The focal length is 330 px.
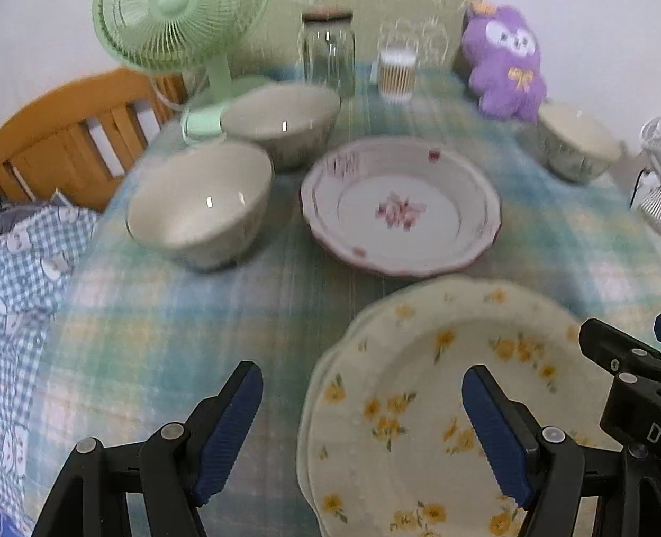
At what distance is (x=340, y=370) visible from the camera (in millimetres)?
176

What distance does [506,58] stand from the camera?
1.188ft

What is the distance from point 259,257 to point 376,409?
6.56 inches

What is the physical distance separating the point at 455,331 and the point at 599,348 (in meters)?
0.096

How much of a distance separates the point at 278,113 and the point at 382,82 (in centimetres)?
18.5

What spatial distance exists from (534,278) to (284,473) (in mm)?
257

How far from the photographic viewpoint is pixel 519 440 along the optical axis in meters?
0.062

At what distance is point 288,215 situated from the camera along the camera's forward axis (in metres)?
0.309

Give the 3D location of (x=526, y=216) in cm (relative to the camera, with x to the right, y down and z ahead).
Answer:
(20.3, -5.6, 29.4)

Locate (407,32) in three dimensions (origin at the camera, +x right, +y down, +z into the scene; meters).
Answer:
(0.123, -0.419, 0.451)

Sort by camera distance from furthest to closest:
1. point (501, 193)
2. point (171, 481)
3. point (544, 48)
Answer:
1. point (544, 48)
2. point (501, 193)
3. point (171, 481)

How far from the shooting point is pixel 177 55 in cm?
29.4

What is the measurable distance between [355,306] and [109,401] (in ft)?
0.735

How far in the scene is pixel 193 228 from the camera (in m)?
0.278

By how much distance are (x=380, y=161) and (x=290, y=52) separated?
35.9 centimetres

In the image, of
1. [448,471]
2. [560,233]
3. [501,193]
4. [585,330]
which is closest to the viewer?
[585,330]

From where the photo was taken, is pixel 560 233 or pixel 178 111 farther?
pixel 178 111

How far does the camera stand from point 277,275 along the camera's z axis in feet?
0.884

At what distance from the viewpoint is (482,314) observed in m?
0.188

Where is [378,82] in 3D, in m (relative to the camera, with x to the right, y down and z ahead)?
(0.067, -0.285, 0.436)

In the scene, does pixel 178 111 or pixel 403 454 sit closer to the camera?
pixel 403 454

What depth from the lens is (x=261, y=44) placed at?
1.586 ft

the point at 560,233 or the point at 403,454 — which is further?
the point at 560,233
